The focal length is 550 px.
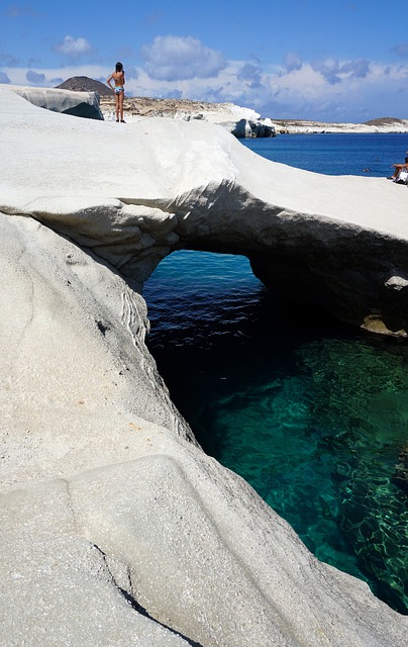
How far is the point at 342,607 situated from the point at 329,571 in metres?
0.70

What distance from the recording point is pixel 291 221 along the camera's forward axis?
991 cm

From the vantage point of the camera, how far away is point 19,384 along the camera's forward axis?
5117mm

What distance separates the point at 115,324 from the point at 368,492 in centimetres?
430

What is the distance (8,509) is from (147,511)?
93 cm

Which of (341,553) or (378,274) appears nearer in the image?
(341,553)

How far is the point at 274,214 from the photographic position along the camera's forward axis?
9.77 m

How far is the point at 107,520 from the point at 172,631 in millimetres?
945

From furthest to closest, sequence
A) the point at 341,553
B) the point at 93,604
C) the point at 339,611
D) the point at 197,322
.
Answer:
the point at 197,322 > the point at 341,553 > the point at 339,611 > the point at 93,604

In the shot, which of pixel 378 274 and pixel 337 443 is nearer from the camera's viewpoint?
pixel 337 443

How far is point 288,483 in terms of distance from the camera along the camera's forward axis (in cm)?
791

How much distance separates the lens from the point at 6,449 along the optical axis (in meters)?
4.45

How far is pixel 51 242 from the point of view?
702 centimetres

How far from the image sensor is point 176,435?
505 cm

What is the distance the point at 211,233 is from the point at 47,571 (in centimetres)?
769

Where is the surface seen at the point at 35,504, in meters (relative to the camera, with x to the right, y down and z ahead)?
(-1.14, 1.23, 3.72)

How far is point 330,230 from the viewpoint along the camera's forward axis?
33.6 feet

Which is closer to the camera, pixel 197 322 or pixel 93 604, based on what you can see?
pixel 93 604

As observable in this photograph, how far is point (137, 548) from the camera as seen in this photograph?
3510 mm

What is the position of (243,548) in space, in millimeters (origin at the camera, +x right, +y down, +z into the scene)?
(286, 1610, 3926)

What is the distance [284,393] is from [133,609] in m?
7.62

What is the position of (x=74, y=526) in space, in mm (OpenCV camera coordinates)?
(-844, 1318, 3566)

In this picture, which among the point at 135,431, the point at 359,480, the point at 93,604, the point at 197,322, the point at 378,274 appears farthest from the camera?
the point at 197,322
